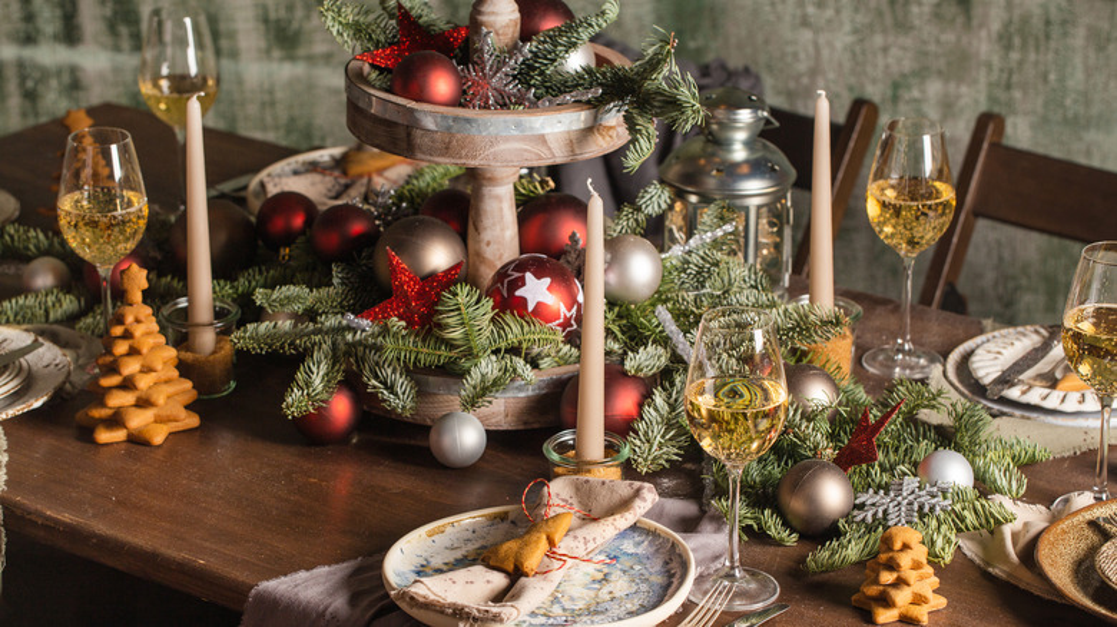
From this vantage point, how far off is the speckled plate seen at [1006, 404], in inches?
61.2
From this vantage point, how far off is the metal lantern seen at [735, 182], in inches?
65.7
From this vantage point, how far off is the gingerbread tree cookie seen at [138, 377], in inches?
59.7
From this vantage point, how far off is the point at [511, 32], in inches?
61.5
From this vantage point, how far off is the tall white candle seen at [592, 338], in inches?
53.6
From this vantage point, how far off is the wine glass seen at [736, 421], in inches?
50.2
